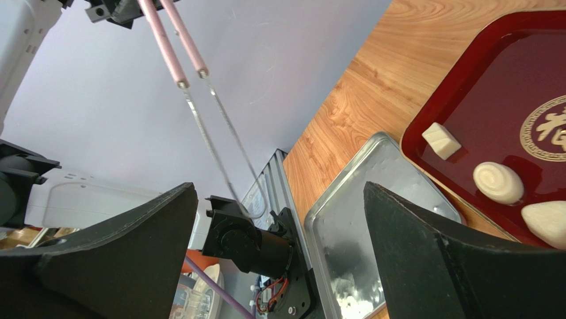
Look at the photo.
<question>In the camera image, which side of the red tray seen at <498, 94> is the gripper on: left or right?</question>
<answer>Left.</answer>
<question>Looking at the image, are the gripper's fingertips to the left or to the right of the round gold emblem?</question>
<answer>Left.</answer>
